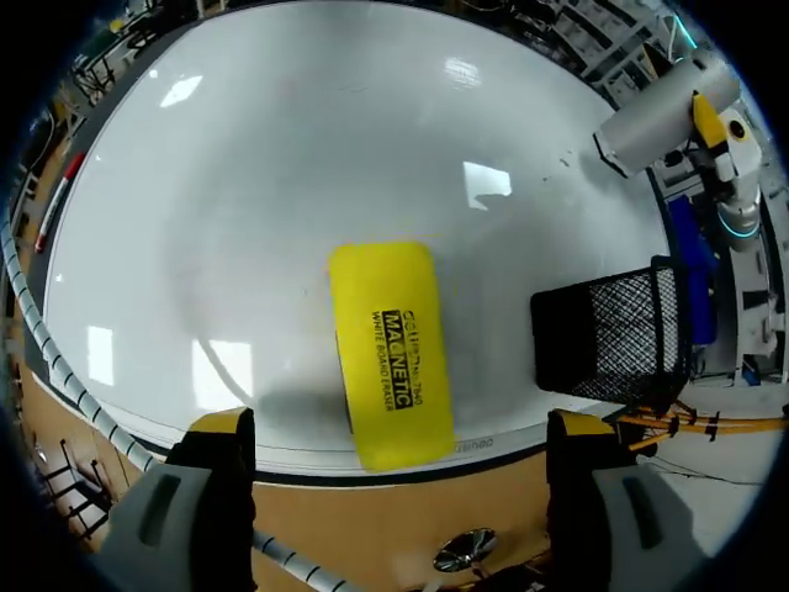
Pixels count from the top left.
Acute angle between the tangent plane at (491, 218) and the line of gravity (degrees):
90
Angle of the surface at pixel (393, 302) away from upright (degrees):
89
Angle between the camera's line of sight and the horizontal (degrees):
76
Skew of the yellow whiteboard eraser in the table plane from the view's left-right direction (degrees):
82
